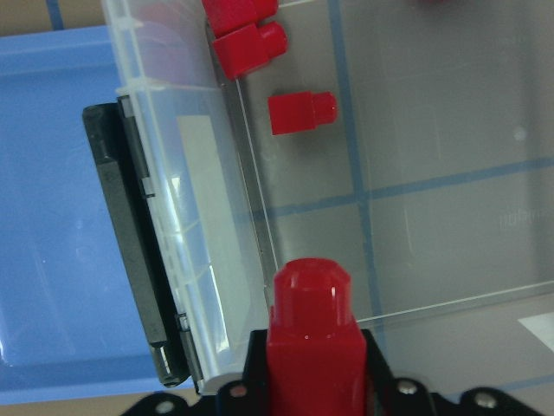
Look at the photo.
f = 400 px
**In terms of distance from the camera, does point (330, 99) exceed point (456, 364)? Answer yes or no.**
No

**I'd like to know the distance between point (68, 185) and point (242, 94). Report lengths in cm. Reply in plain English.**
The estimated distance from point (242, 94) to point (68, 185) is 18.4 centimeters.

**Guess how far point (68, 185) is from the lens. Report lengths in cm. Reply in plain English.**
Relative to the camera, point (68, 185) sits at a depth of 37.5 centimeters.

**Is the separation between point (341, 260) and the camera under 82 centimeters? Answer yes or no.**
Yes

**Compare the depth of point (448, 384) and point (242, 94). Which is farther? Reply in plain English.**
Between point (448, 384) and point (242, 94), the object deeper in the scene is point (448, 384).

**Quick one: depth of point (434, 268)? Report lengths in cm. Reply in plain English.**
From the viewpoint of this photo, point (434, 268) is 39.7 centimeters away.

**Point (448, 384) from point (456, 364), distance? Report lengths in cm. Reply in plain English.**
Point (448, 384) and point (456, 364) are 2.4 centimeters apart.

